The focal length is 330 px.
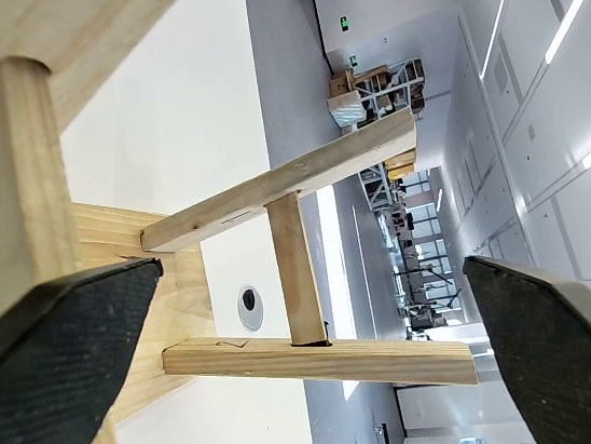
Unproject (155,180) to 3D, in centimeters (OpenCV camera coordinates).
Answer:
(-12.5, -3.6, 30.2)

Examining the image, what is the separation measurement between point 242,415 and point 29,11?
35.5cm

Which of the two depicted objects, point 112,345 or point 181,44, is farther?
point 181,44

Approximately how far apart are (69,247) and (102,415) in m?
0.040

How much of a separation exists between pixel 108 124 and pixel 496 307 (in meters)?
0.291

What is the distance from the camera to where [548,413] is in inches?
2.41

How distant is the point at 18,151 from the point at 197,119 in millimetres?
335

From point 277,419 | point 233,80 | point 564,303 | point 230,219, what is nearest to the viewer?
point 564,303

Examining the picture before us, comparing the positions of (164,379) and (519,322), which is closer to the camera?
(519,322)

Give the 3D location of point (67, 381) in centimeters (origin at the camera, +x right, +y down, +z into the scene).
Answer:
(-4.2, 2.9, 6.0)

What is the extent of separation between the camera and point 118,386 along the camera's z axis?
0.075 m

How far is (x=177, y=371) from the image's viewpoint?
0.808ft

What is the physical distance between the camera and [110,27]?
3.09 inches

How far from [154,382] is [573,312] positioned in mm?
262

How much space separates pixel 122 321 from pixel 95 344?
11mm

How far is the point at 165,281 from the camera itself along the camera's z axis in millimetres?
276

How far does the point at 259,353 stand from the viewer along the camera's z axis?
0.740 ft

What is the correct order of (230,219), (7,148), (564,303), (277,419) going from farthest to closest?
(277,419) → (230,219) → (7,148) → (564,303)

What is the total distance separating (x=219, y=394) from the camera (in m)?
0.305

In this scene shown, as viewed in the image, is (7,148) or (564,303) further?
(7,148)

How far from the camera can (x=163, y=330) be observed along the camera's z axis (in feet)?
0.852

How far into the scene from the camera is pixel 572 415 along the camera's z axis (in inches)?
2.21

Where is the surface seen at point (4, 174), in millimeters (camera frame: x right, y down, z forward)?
(-68, -11, 80)
